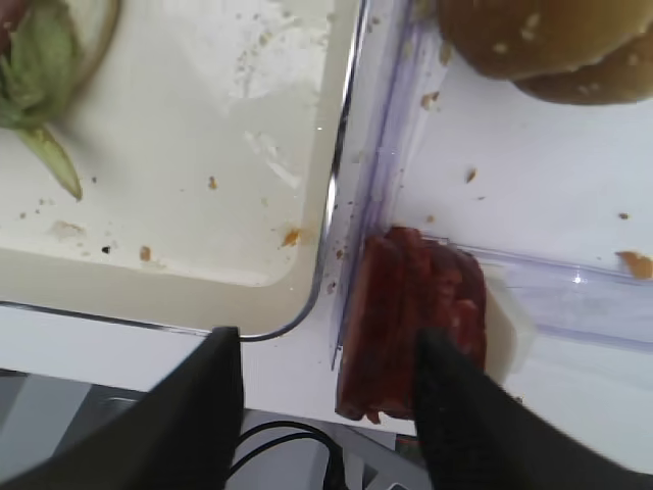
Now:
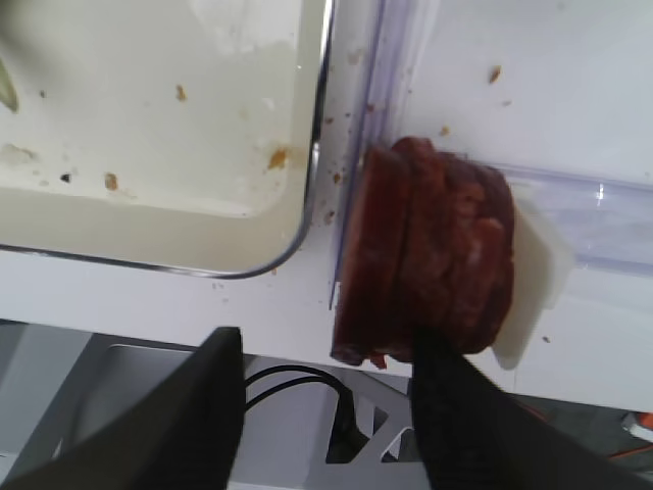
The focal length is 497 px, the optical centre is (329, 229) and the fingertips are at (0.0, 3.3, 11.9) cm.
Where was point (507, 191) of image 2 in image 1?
[480, 274]
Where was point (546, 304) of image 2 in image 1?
[511, 370]
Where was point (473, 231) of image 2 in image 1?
[453, 309]
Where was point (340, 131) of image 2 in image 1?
[343, 216]
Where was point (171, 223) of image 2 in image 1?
[195, 290]
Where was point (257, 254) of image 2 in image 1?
[269, 319]
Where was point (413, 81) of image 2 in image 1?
[404, 178]
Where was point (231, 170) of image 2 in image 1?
[249, 247]
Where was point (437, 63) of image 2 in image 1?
[424, 165]
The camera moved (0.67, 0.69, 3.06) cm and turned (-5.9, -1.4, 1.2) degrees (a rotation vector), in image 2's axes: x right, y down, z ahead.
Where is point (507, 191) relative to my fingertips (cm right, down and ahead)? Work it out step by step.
Match in image 1: (480, 274)
Lens distortion: small
Corrected for the turn = (480, 274) rotated by (5.9, 1.4, -1.2) degrees = (493, 220)
Disparity in y = 220 - 191 = 29 px
Pixels from centre = 220 - 229 = -9 px
Depth = (focal length * move down - pixels from centre * move ahead) / disparity = (497 * 0.69 - (-9) * 3.06) / 29 = (342.93 - (-27.54)) / 29 = 370.47 / 29 = 12.8 cm
Right of the camera = (x - centre x) * depth / focal length = (507 - 329) * 12.8 / 497 = 4.6 cm
Down from the camera = (y - centre y) * depth / focal length = (191 - 229) * 12.8 / 497 = -1.0 cm
Offset = (right, down, depth) - fingertips = (4.6, -1.0, 12.8) - (0.0, 3.3, 11.9) = (4.6, -4.3, 0.9) cm
Is that point where the fingertips would close? no
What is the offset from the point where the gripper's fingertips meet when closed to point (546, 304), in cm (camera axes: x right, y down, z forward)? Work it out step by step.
Match in image 1: (511, 370)
Lens distortion: small
Corrected for the turn = (511, 370) rotated by (5.9, 1.4, -1.2) degrees = (523, 313)
Disparity in x = 523 - 546 = -23 px
Pixels from centre = 523 - 329 = 194 px
Depth = (focal length * move right - pixels from centre * move ahead) / disparity = (497 * 0.67 - 194 * 3.06) / (-23) = (332.99 - 593.64) / (-23) = -260.65 / (-23) = 11.3 cm
Right of the camera = (x - centre x) * depth / focal length = (546 - 329) * 11.3 / 497 = 4.9 cm
Down from the camera = (y - centre y) * depth / focal length = (304 - 229) * 11.3 / 497 = 1.7 cm
Offset = (right, down, depth) - fingertips = (4.9, 1.7, 11.3) - (0.0, 3.3, 11.9) = (4.9, -1.6, -0.6) cm
Is that point where the fingertips would close? maybe
